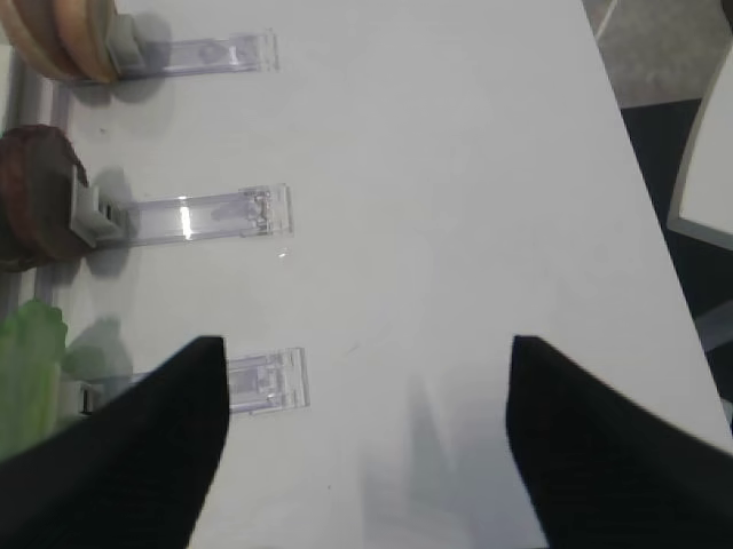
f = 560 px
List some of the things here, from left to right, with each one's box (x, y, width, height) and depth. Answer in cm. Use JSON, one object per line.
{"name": "green toy lettuce", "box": [0, 301, 68, 160], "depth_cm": 29.9}
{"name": "tan toy bun", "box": [0, 0, 82, 80], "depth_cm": 36.7}
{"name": "brown toy patty", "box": [0, 126, 92, 135], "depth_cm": 33.3}
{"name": "tan toy bun", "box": [53, 0, 65, 83], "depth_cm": 38.3}
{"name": "clear plastic rail", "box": [87, 348, 223, 66], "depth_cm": 36.7}

